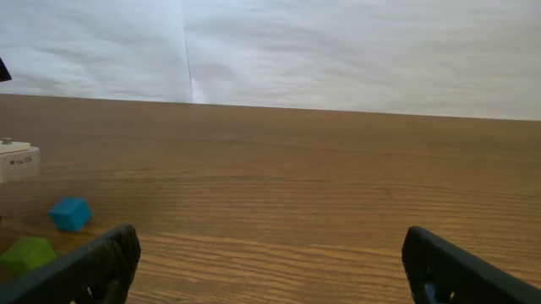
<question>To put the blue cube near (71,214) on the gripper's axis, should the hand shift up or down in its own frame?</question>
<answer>down</answer>
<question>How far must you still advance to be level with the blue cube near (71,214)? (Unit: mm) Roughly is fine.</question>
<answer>about 164 mm</answer>
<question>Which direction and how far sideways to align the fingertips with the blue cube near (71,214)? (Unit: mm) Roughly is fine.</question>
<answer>left 226 mm</answer>
